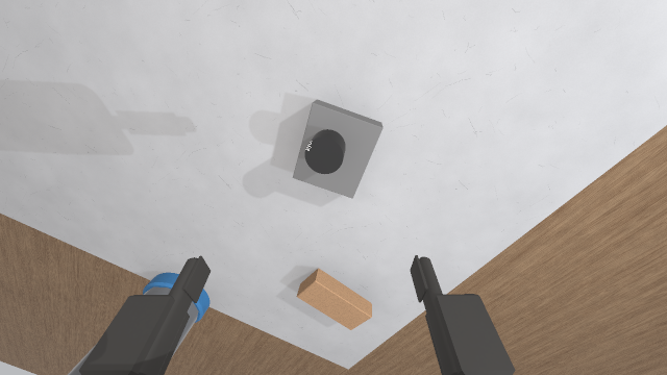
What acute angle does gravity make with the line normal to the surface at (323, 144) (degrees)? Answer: 0
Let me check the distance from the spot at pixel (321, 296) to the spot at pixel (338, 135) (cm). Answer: 20.2
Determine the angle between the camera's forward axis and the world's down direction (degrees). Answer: 28
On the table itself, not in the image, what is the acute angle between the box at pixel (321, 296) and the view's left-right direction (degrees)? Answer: 38
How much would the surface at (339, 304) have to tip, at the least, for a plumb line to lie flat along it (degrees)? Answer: 89
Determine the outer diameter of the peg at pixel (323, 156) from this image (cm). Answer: 3.0
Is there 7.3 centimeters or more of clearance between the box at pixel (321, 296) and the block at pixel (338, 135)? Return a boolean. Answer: true
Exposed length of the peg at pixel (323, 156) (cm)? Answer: 2.4
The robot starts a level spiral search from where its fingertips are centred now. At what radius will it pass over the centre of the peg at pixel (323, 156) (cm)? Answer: 2.0
